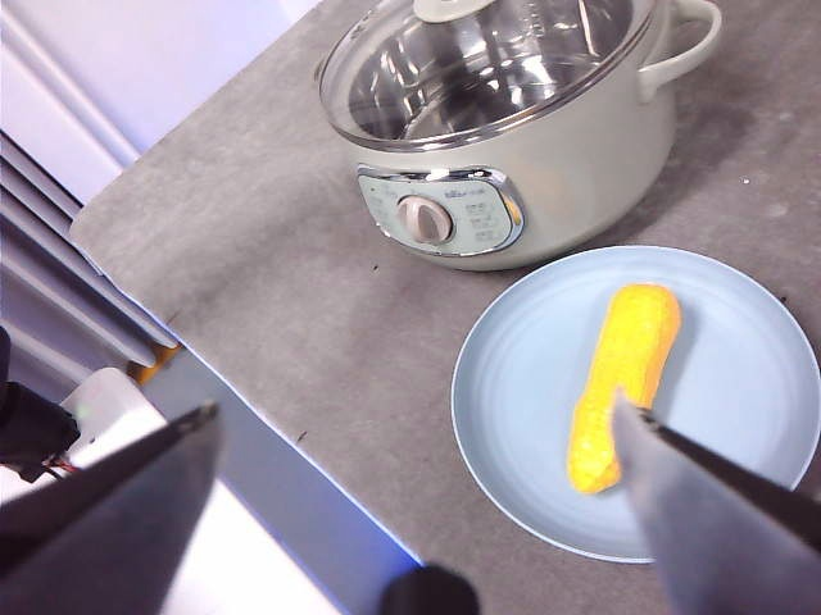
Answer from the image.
Input: If this image were rotated 180 degrees, which side of the gripper would the corn be on, left or right?
Output: left
Input: If the gripper was sweeping rightward in the camera view to line up with the corn and stopped now, which describes its error, stopped short or overshot?
Output: stopped short
Input: Which image direction, left or right, takes a centred tool toward the plate at (x=739, y=387)?
Output: right
Input: Which of the corn or the lid survives longer if the picture is cropped upward from its bottom?
Output: the lid
